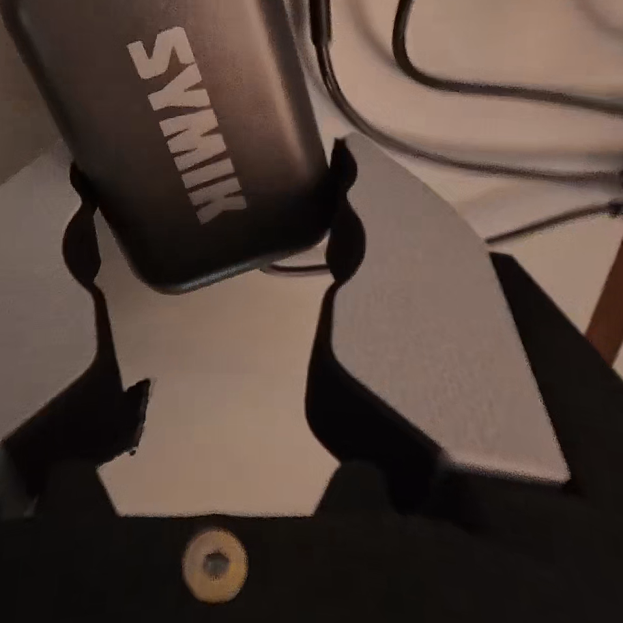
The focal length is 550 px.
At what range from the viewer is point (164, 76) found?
88 mm

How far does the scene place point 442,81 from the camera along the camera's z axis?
161mm

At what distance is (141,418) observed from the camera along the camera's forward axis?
0.220m

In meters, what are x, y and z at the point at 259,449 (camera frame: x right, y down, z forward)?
(-0.026, 0.055, 0.254)

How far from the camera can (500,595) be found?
5.8 centimetres

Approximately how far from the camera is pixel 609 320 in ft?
0.838

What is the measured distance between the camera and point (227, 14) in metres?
0.084

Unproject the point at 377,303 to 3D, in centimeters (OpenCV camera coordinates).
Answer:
(0.9, -0.2, 8.6)

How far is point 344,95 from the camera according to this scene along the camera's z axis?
0.160 m

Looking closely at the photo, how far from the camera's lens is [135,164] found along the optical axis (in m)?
0.096

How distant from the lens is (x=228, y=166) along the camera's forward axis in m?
0.101
